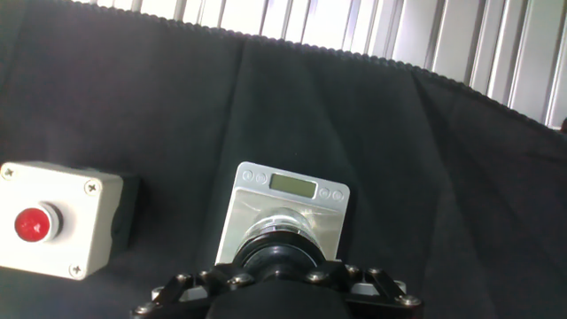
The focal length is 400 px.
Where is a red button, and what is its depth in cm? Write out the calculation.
Position in the image: (32, 220)
Endpoints: (15, 225), (50, 225)
Apparent span = 50 - 15 = 35 px
Real span ≈ 2.4 cm
Depth = focal length × real span / apparent span = 400 × 2.4 / 35 = 27.4 cm
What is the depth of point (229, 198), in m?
0.376
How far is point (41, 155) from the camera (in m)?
0.372
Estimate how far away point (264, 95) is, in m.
0.378
